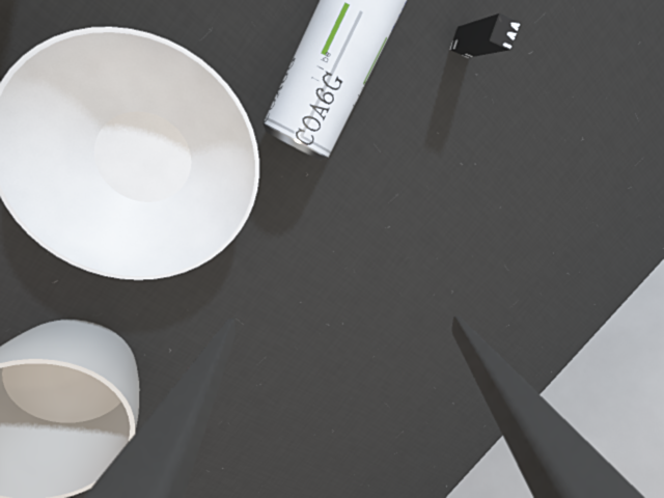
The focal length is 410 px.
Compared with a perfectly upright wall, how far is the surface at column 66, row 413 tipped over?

approximately 90°

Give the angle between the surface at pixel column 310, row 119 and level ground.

approximately 5°

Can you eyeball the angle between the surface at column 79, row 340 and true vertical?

approximately 7°

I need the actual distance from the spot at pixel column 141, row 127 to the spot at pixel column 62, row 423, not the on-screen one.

approximately 0.260 m

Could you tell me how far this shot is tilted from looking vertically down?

approximately 25°

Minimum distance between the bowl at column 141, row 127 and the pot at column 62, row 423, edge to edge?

approximately 0.054 m

